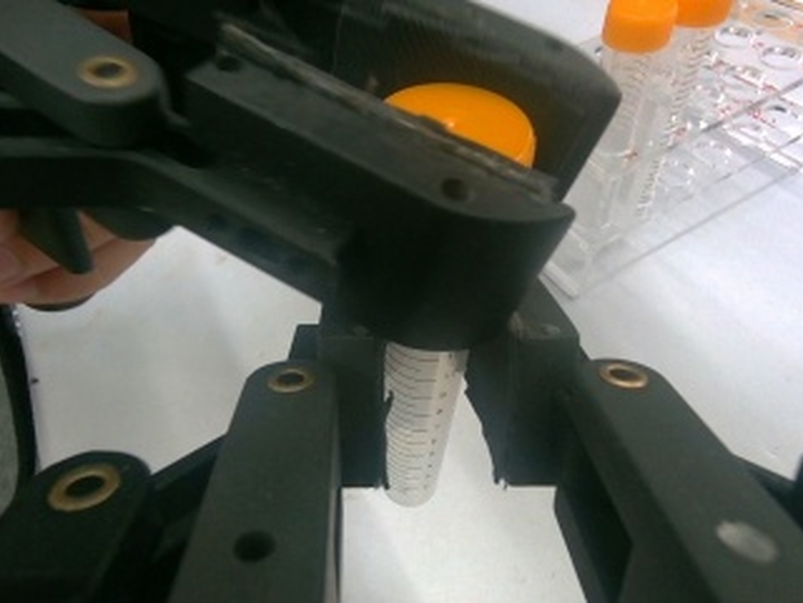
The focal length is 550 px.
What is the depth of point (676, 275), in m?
0.25
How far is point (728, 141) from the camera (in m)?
0.30
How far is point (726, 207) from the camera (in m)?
0.27
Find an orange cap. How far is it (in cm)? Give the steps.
Pixel: (478, 114)
Edges: (412, 86), (536, 141)
Size in pixels = √((536 − 412)² + (141 − 86)²) = 136 px
Real size ≈ 2.1 cm
Distance from the camera = focal length × real size ÷ size in pixels = 550 × 2.1 ÷ 136 = 8.5 cm
